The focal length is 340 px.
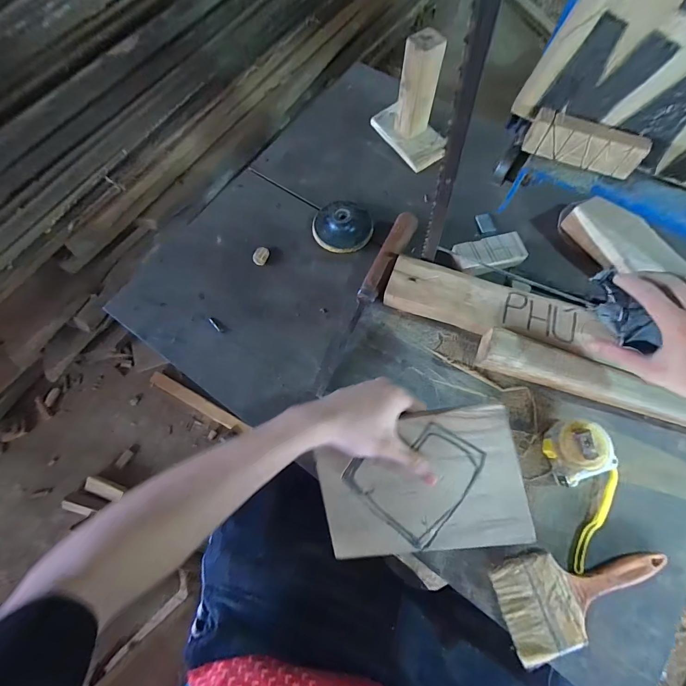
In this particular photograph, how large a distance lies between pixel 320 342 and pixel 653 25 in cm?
39.2

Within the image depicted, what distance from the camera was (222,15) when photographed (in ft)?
3.617

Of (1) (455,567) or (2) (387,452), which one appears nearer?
(2) (387,452)

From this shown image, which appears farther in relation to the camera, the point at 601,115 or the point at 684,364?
the point at 684,364

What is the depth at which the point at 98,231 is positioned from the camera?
1.055 metres

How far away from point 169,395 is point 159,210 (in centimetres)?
61.6

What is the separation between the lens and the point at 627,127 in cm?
24.4

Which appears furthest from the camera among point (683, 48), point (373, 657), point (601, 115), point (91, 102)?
point (91, 102)

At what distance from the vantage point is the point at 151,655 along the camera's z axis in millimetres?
786

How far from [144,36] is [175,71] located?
102 mm

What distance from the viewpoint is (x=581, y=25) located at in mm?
209

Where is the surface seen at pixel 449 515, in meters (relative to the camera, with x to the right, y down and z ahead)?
(0.112, 0.181, 0.361)

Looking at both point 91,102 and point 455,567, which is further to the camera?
point 91,102

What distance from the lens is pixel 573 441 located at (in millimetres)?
398

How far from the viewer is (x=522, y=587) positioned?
14.47 inches

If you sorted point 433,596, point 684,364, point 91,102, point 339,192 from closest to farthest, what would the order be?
point 684,364 → point 433,596 → point 339,192 → point 91,102

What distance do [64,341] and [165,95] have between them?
2.784 ft

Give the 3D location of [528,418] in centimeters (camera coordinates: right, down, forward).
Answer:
(23.6, 9.5, 43.8)

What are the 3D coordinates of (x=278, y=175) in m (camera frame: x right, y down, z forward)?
(-0.106, -0.276, 0.568)

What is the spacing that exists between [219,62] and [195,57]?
84 mm

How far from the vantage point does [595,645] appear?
362mm

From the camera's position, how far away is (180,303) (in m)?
0.500

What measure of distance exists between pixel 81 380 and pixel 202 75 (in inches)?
43.31
